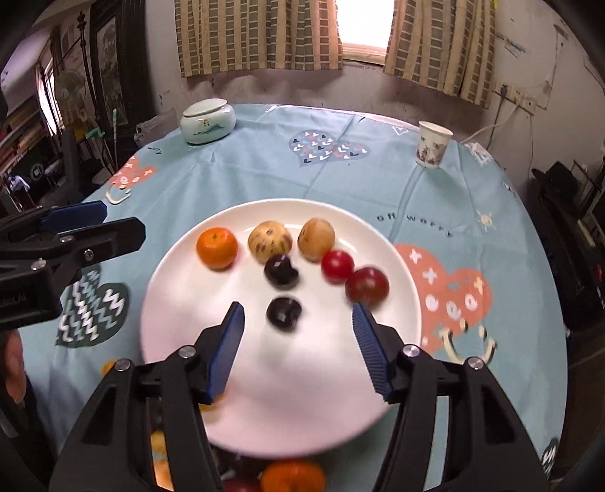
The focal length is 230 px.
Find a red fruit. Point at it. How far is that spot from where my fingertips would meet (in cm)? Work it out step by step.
Where the fingertips would meet: at (301, 311), depth ≈ 12.9 cm
Red fruit: at (337, 267), depth ≈ 21.6 cm
Forward = object depth - fingertip depth = 21.6 - 12.9 = 8.7 cm
Right of the fingertips ≈ 3.4 cm
Down from the fingertips ≈ -1.8 cm
Total distance = sqrt(forward^2 + right^2 + down^2) = sqrt(8.7^2 + 3.4^2 + (-1.8)^2) = 9.5 cm
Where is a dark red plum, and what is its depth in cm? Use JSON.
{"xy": [366, 286], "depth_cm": 19.0}
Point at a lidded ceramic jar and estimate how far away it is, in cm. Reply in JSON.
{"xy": [207, 120], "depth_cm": 42.7}
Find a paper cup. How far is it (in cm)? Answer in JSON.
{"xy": [432, 144], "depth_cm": 35.5}
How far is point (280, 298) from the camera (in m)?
0.20
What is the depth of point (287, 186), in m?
0.35
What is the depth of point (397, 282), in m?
0.21
